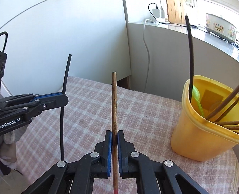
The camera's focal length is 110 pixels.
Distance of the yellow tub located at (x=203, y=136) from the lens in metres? 0.110 meters
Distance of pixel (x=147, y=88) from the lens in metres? 0.548 meters
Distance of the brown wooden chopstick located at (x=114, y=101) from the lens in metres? 0.136 meters
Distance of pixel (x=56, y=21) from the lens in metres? 0.276 meters
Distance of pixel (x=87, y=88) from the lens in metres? 0.383 meters
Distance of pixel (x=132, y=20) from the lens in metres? 0.430 meters
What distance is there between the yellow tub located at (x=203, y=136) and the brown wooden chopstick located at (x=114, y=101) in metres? 0.134 meters
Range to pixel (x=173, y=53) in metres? 0.327 meters
